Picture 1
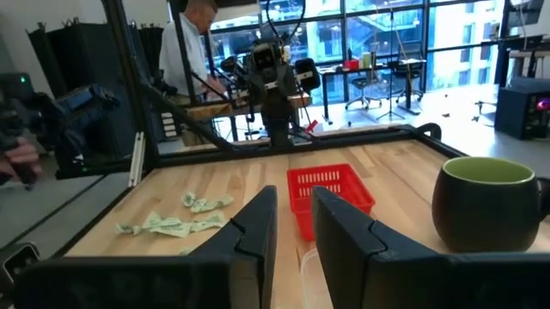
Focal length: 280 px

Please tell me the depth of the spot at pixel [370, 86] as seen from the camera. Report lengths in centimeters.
400 cm

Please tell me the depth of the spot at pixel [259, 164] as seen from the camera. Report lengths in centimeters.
72 cm

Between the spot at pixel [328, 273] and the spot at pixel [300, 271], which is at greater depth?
the spot at pixel [300, 271]

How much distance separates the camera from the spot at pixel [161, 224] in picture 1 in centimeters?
46 cm

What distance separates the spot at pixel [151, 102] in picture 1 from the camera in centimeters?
74 cm

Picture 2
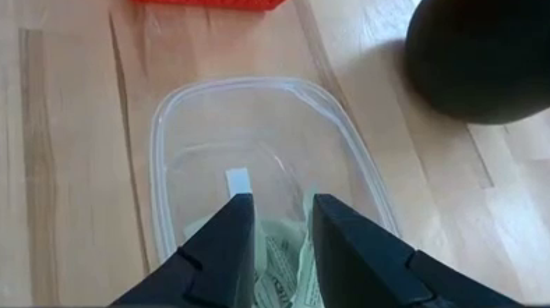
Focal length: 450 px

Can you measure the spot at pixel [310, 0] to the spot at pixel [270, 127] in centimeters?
11 cm

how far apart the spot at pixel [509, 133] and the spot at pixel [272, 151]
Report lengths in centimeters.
19 cm

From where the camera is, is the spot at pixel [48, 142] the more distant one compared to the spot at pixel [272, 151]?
nope

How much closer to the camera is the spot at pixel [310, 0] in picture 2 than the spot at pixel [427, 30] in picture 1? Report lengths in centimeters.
351 cm

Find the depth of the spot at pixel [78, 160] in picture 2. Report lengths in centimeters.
20 cm

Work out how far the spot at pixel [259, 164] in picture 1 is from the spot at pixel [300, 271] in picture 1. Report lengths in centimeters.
40 cm

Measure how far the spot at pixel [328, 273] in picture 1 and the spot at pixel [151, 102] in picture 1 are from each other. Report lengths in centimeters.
76 cm

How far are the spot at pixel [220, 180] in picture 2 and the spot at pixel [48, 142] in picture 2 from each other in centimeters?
8 cm

